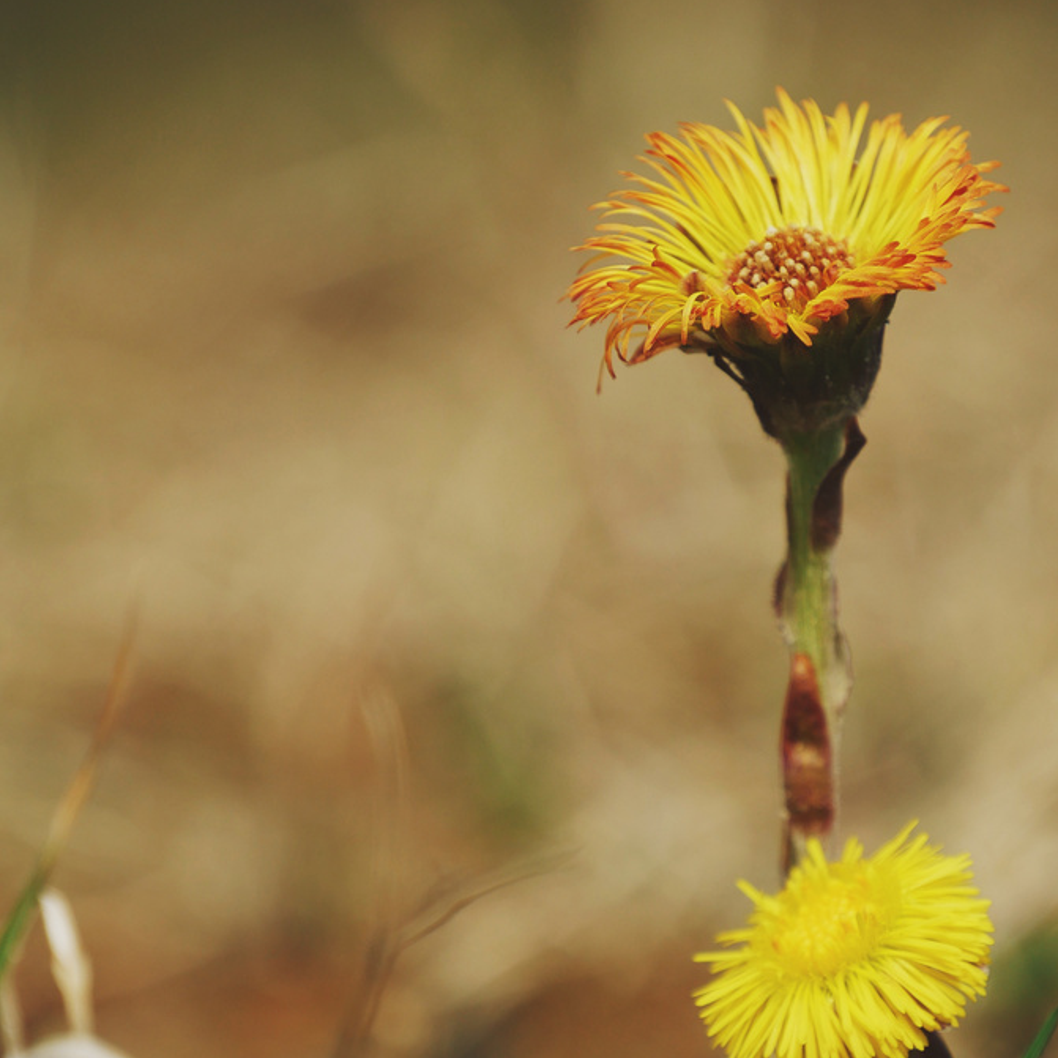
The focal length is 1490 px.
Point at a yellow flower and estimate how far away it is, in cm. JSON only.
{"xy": [776, 229], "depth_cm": 9.6}
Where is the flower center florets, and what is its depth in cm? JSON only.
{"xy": [792, 264], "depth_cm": 8.9}
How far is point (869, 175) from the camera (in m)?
0.097
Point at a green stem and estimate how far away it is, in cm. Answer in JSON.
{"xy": [814, 631], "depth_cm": 8.9}
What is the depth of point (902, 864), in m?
0.085
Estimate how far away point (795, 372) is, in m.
0.084
